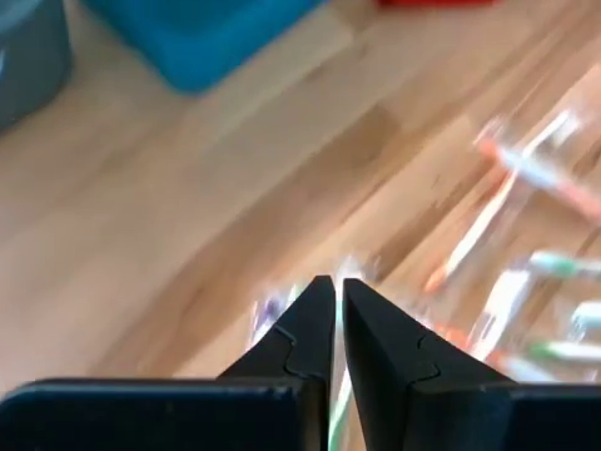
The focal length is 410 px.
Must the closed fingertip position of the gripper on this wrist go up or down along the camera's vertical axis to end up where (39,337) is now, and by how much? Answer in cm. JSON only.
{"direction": "down", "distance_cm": 3.6}

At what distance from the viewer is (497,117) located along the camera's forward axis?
295 millimetres

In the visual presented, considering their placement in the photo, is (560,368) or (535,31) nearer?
(560,368)

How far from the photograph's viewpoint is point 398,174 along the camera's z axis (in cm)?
26.7

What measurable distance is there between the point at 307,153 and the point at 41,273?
160 mm

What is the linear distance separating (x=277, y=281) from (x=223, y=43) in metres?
0.150

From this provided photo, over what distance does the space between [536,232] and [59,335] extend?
305 mm

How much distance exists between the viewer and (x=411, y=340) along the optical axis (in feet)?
0.228

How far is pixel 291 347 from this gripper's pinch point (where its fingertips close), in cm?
4.4

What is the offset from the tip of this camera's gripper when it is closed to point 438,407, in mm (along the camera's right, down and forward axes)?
(7, 2, -61)

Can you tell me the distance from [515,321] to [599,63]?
0.230m

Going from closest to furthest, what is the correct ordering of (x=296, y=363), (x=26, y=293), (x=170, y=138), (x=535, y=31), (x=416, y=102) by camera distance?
(x=296, y=363)
(x=26, y=293)
(x=170, y=138)
(x=416, y=102)
(x=535, y=31)

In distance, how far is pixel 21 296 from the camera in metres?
0.200

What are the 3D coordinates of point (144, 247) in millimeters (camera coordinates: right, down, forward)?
(-85, 12, 219)

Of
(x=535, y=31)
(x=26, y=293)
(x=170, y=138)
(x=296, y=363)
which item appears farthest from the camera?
(x=535, y=31)

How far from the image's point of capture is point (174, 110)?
0.774ft

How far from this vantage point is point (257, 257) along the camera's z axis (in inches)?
9.21

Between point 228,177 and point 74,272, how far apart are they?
0.096 metres

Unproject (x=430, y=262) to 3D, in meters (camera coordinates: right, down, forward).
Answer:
(0.083, 0.024, 0.261)

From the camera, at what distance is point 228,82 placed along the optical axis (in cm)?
24.8

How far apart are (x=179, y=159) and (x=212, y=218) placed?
0.127 feet

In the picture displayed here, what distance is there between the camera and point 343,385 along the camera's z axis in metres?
0.230

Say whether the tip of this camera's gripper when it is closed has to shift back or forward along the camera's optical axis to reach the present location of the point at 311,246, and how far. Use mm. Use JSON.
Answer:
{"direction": "forward", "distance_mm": 134}

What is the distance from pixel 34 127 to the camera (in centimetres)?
21.4

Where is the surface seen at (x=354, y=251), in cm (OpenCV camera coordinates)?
(3.3, 1.6, 25.0)

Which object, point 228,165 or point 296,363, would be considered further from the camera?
point 228,165

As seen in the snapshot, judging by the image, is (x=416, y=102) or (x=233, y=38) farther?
(x=416, y=102)
